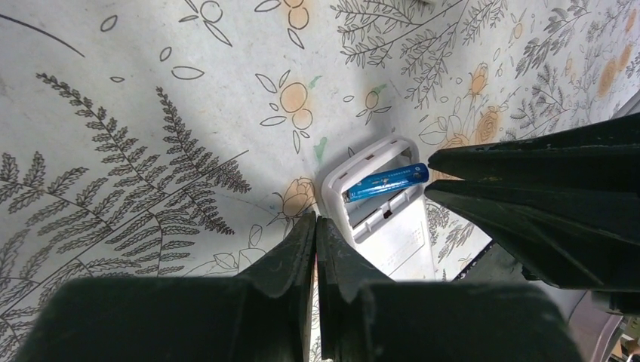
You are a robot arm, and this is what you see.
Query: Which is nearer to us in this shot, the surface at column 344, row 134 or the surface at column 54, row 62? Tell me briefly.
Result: I'd say the surface at column 54, row 62.
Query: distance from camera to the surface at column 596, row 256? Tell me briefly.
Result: It's roughly 13.1 cm from the lens.
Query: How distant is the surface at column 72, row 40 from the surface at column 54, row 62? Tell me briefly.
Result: I'd say 0.8 cm.
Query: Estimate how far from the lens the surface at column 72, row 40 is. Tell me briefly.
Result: Roughly 8.6 cm from the viewpoint.
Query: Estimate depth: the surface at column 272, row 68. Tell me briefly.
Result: Somewhere near 12.1 cm.
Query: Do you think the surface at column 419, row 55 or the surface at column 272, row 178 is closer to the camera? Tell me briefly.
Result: The surface at column 272, row 178.
